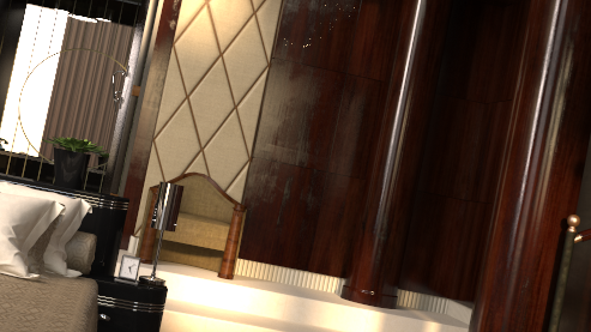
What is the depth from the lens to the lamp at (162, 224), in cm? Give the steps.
Opposite edges: (171, 182), (151, 283)
Actual size parallel to the image plane ≈ 39.7 cm
Size in the image = √((171 − 151)² + (283 − 182)²) = 103 px
Focal length ≈ 1060 px
Distance = focal length × actual size ÷ size in the image = 1060 × 39.7 ÷ 103 = 408.6 cm
